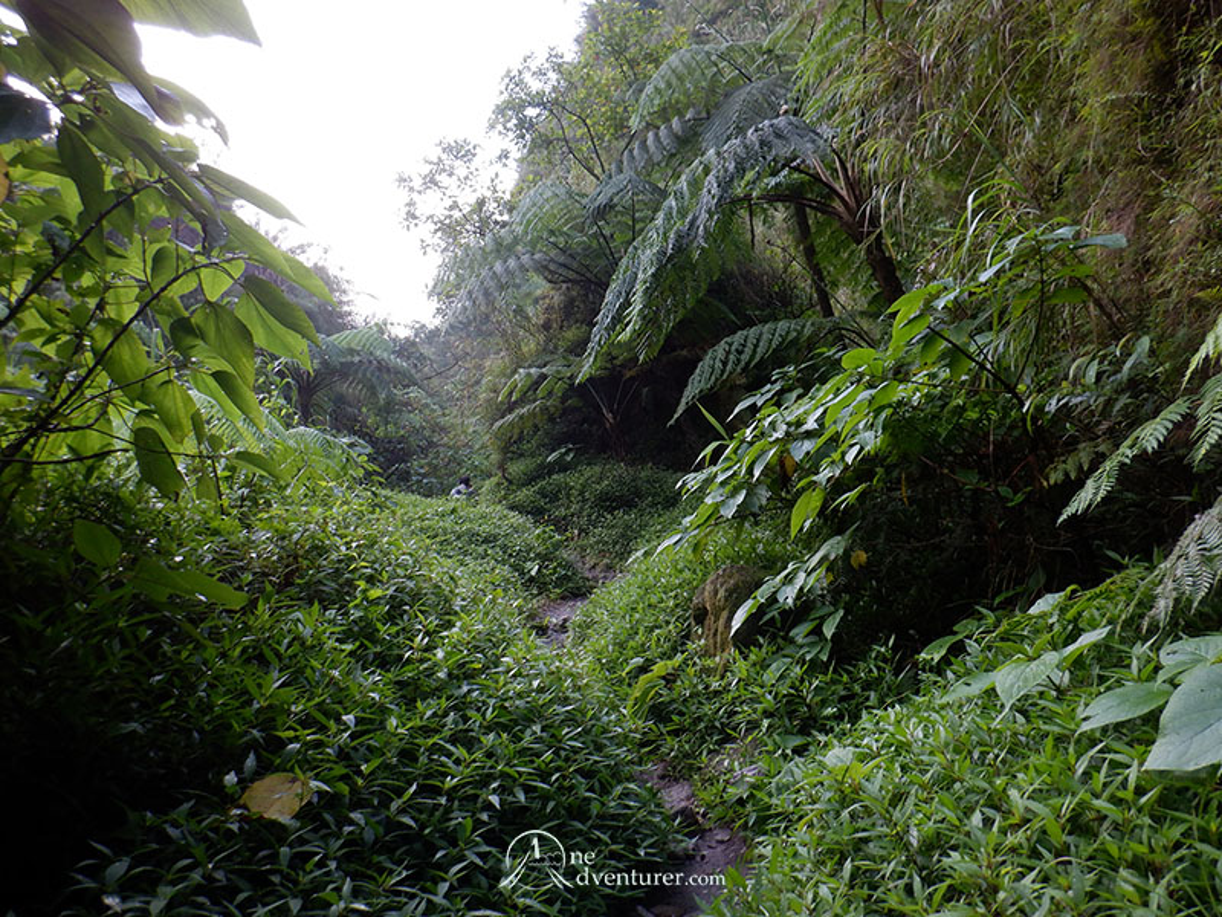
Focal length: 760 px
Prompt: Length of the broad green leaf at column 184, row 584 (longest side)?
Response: It's about 21 cm long.

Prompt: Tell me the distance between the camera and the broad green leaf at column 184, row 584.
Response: 139 cm or so.

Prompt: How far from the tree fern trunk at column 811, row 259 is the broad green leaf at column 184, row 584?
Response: About 397 cm.

